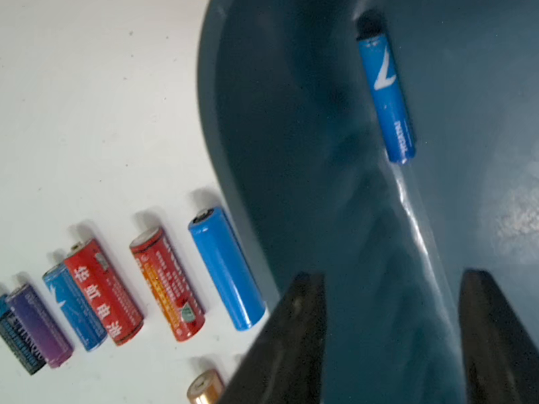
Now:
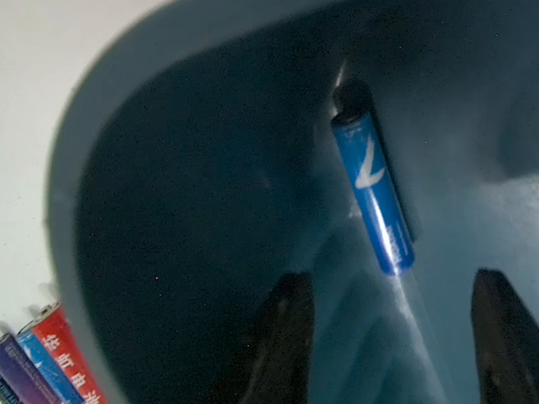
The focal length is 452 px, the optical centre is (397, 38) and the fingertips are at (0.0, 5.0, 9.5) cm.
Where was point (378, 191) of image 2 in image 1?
[391, 93]
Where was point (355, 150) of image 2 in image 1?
[375, 58]
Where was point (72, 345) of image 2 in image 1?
[101, 274]
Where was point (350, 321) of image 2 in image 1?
[364, 208]
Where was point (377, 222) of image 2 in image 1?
[388, 118]
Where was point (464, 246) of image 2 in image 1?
[453, 141]
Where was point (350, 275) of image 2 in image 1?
[364, 169]
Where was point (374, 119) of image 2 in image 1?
[387, 38]
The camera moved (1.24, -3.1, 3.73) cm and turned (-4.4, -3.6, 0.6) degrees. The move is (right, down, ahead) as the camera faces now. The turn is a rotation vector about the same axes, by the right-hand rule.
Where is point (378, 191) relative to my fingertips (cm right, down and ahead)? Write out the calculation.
Match in image 1: (391, 93)
Lens distortion: small
With the camera's turn undone = (391, 93) rotated by (4.4, 3.6, -0.6) degrees = (420, 58)
Disparity in y = 58 − 191 = -133 px
Pixels from centre = 58 − 38 = 20 px
Depth = (focal length × move down − pixels from centre × move ahead) / disparity = (452 × (-3.1) − 20 × 3.73) / (-133) = (-1401.2 − 74.6) / (-133) = -1475.8 / (-133) = 11.1 cm
Right of the camera ≈ -0.4 cm
Down from the camera ≈ 3.5 cm
From the fingertips = (right, down, depth) − fingertips = (-0.4, 3.5, 11.1) − (0.0, 5.0, 9.5) = (-0.4, -1.5, 1.6) cm
Is that point where the fingertips would close? no
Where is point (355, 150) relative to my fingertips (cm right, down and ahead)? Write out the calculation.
Match in image 1: (375, 58)
Lens distortion: small
With the camera's turn undone = (375, 58) rotated by (4.4, 3.6, -0.6) degrees = (403, 23)
Disparity in y = 23 − 150 = -127 px
Pixels from centre = 23 − 38 = -15 px
Depth = (focal length × move down − pixels from centre × move ahead) / disparity = (452 × (-3.1) − (-15) × 3.73) / (-127) = (-1401.2 − (-55.95)) / (-127) = -1345.25 / (-127) = 10.6 cm
Right of the camera = (x − centre x) × depth / focal length = (355 − 397) × 10.6 / 452 = -1.0 cm
Down from the camera = (y − centre y) × depth / focal length = (150 − 38) × 10.6 / 452 = 2.6 cm
From the fingertips = (right, down, depth) − fingertips = (-1.0, 2.6, 10.6) − (0.0, 5.0, 9.5) = (-1.0, -2.4, 1.1) cm
Is that point where the fingertips would close? no
